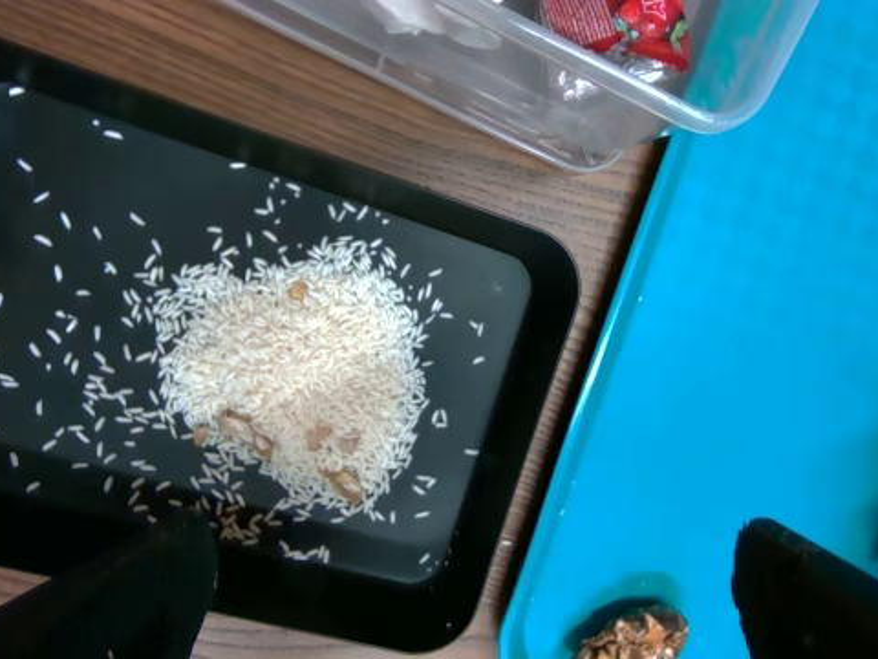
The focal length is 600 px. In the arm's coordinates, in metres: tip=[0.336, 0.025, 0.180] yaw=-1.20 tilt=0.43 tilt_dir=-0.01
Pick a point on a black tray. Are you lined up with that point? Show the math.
Black tray: pixel (0, 165)
Where the gripper would land: (409, 379)
Gap right in the picture ≈ -0.169 m
Gap up in the picture ≈ 0.090 m
Picture right, in the arm's axes = (cos(yaw), sin(yaw)) = (cos(-1.20), sin(-1.20)) = (0.362, -0.932)
Picture up, in the arm's axes = (-sin(yaw), cos(yaw)) = (0.932, 0.362)
Move = gap right × picture right + gap up × picture up = -0.169 × (0.362, -0.932) + 0.090 × (0.932, 0.362) = (0.023, 0.190) m
New position = tip + move = (0.336, 0.025) + (0.023, 0.190) = (0.359, 0.215) m
Length of the move = √(0.023² + 0.190²) = 0.191 m
Lined up (within 0.02 m)? 0.191 ≥ 0.02, so no
